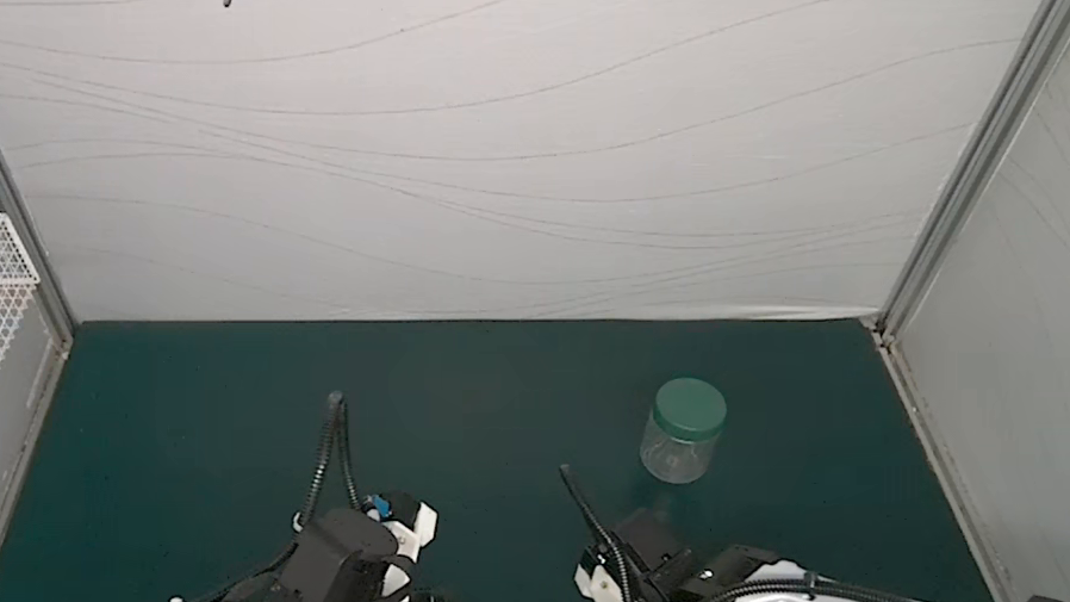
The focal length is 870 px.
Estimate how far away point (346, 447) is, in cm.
70.0
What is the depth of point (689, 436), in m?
1.023
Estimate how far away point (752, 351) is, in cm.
124.2
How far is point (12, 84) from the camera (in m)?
0.986
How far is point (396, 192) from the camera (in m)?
1.110
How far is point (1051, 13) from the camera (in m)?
0.916
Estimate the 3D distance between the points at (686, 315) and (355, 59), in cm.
62.0
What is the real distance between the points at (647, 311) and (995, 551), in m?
0.544
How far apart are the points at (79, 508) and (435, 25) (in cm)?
68.8
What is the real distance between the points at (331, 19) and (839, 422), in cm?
79.9
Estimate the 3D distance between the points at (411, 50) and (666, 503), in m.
0.624
